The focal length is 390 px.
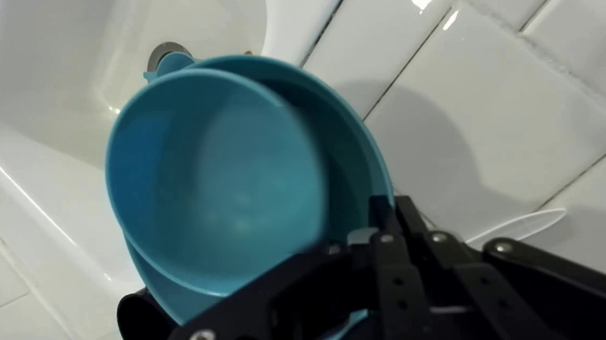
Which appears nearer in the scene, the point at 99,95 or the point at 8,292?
the point at 8,292

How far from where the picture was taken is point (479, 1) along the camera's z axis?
20.4cm

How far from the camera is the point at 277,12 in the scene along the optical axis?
0.868 ft

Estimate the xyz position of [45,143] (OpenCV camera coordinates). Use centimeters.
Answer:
(-37.7, -3.9, 59.3)

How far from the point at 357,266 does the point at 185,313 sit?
0.10m

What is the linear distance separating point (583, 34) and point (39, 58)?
2.134ft

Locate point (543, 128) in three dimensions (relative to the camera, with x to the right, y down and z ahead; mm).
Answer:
(129, -23, 205)

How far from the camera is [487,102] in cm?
21.5

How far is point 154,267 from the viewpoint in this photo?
0.19 meters

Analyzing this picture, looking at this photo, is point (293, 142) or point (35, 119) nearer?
point (293, 142)

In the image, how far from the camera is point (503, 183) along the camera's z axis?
22.2 cm

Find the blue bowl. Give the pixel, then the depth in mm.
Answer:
[358, 133], 167 mm

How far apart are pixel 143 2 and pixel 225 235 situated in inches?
20.66

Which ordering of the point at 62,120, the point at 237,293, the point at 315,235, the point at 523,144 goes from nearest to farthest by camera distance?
1. the point at 237,293
2. the point at 315,235
3. the point at 523,144
4. the point at 62,120

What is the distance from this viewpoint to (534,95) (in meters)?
0.20

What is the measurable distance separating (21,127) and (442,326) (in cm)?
67.0

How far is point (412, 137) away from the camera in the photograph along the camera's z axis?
24.2 cm

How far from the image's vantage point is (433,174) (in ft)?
0.79
